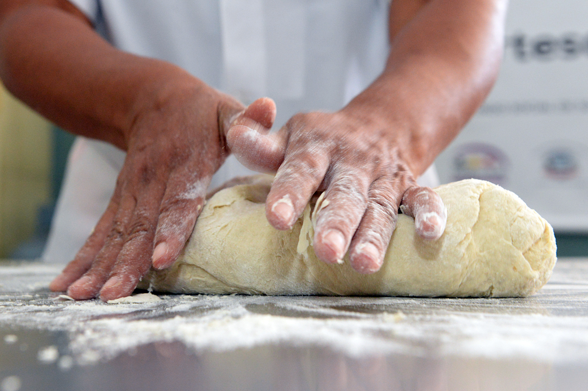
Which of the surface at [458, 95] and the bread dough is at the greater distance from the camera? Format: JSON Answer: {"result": "surface at [458, 95]"}
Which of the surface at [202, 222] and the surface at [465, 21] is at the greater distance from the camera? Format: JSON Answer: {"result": "surface at [465, 21]"}
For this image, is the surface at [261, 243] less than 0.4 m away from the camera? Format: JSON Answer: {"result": false}
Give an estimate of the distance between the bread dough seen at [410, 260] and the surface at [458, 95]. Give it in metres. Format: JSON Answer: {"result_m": 0.224}
